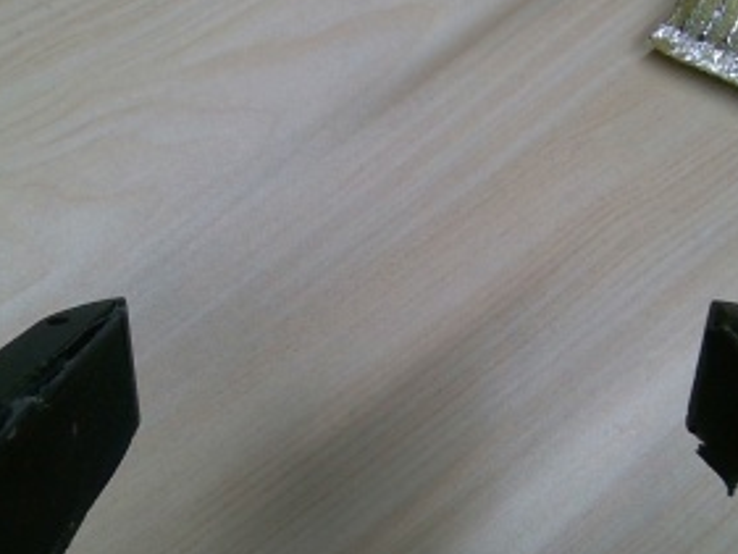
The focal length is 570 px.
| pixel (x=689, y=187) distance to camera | 15.9 cm |
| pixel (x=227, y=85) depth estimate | 15.6 cm |
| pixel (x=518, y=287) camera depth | 14.8 cm |
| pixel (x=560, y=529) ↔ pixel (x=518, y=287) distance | 5.9 cm |
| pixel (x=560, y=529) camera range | 13.4 cm |
